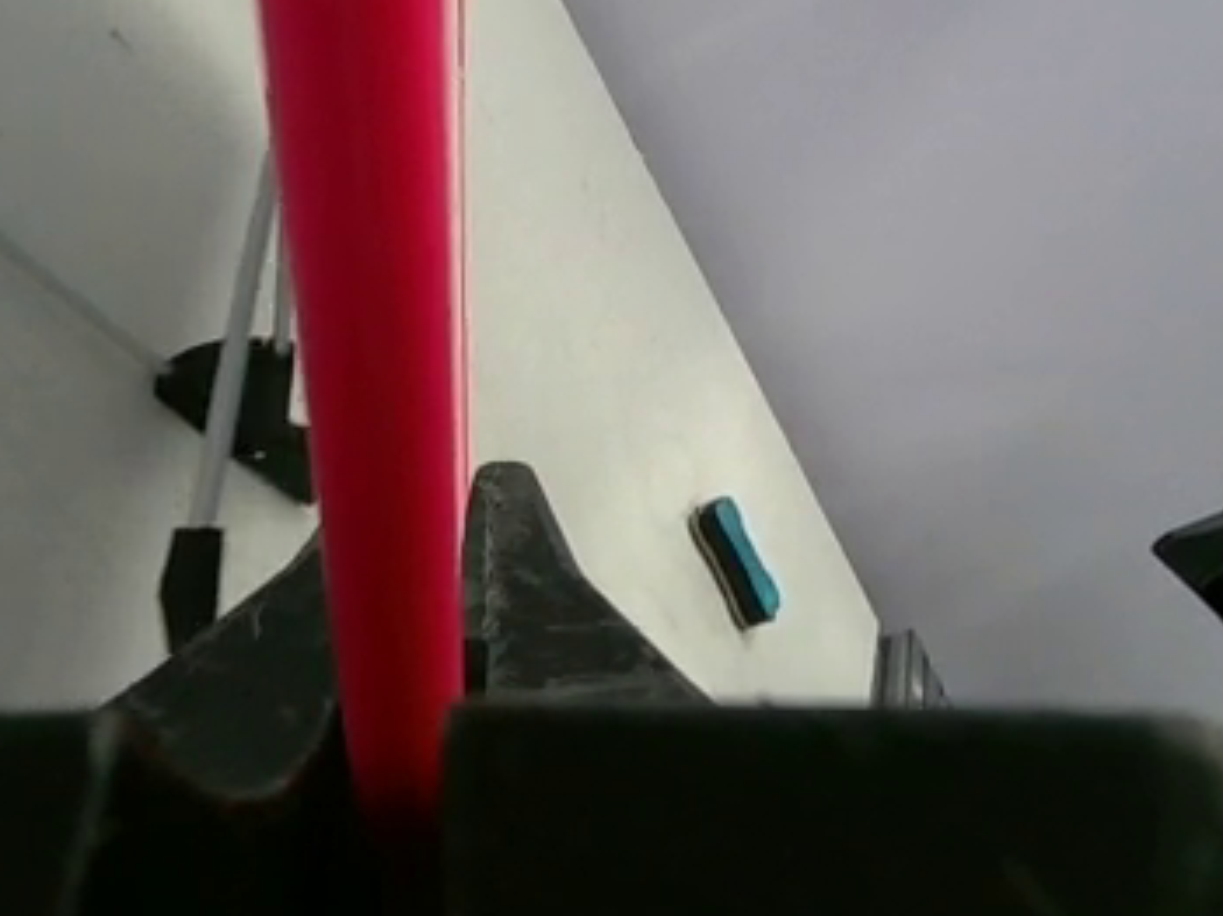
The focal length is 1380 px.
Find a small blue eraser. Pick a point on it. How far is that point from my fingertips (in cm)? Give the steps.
Where the fingertips would meet: at (459, 486), depth ≈ 14.9 cm
Small blue eraser: at (718, 526), depth ≈ 77.5 cm
Ahead = object depth - fingertip depth = 77.5 - 14.9 = 62.6 cm
Right of the fingertips ≈ 12.4 cm
Down from the fingertips ≈ 9.3 cm
Total distance = √(ahead² + right² + down²) = √(62.6² + 12.4² + 9.3²) = 64.5 cm
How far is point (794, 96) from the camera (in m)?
1.033
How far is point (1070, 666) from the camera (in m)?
1.103
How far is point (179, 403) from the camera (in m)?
0.407
